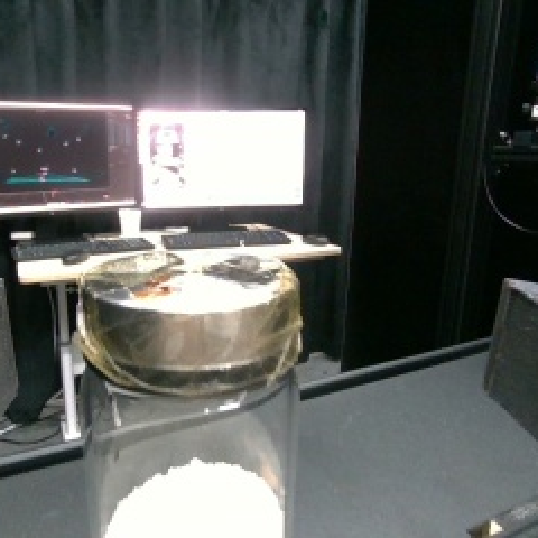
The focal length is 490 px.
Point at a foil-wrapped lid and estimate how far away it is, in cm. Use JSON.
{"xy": [191, 319], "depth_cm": 9.7}
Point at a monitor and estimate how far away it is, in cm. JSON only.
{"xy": [39, 155], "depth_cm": 170.4}
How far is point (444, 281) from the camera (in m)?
1.410
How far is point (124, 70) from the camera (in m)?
1.928
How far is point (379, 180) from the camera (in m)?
1.600
